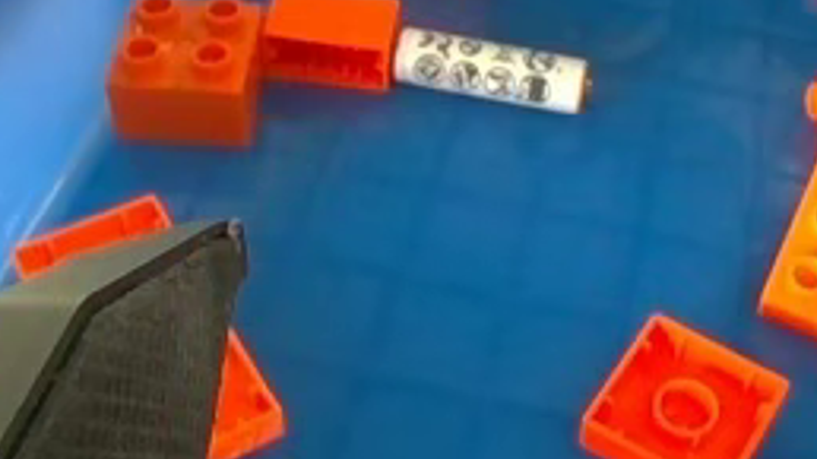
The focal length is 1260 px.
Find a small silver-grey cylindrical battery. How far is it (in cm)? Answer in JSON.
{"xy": [444, 61], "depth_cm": 29.7}
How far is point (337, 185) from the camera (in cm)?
28.2
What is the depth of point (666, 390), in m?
0.24
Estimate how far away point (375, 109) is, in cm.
29.9
